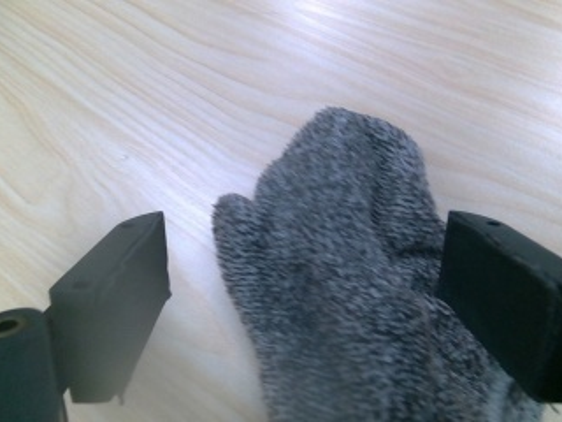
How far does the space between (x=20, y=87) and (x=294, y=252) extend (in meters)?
0.206

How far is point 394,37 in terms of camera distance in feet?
0.737

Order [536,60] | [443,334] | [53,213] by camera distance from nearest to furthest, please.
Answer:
[443,334]
[53,213]
[536,60]

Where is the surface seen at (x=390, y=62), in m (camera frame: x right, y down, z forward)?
(0.062, -0.084, 0.216)

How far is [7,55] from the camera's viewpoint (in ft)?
0.805

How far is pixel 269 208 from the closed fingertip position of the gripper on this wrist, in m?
0.061

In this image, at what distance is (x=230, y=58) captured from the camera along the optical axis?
8.95 inches

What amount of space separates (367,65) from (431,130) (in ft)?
0.178

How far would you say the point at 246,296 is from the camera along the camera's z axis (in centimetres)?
15.3

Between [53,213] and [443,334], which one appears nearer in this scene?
[443,334]

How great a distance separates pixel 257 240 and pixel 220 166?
0.164 feet

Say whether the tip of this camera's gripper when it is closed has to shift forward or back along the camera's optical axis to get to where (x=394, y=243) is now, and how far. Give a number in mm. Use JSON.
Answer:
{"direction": "forward", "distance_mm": 47}

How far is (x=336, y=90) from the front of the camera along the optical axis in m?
0.210

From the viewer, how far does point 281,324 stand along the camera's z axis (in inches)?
5.58

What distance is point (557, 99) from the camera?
19.6cm

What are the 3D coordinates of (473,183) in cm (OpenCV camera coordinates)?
(8.9, -1.3, 17.9)

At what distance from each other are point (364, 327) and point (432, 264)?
5.0 centimetres

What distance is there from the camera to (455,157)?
0.186 metres

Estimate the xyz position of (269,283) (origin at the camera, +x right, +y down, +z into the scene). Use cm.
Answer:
(-0.5, 2.9, 15.3)

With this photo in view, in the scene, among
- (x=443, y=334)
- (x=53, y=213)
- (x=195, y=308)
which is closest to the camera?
(x=443, y=334)

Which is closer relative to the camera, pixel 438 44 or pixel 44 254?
pixel 44 254

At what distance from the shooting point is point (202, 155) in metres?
0.197

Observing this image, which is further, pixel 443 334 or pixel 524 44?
pixel 524 44

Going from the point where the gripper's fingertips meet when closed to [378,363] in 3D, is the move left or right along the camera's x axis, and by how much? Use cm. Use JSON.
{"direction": "right", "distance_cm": 2.3}

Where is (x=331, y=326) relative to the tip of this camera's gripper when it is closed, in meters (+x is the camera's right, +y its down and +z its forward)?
(0.011, 0.032, 0.015)

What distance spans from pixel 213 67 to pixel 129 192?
0.091 m

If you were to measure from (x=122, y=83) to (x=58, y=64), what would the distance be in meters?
0.051
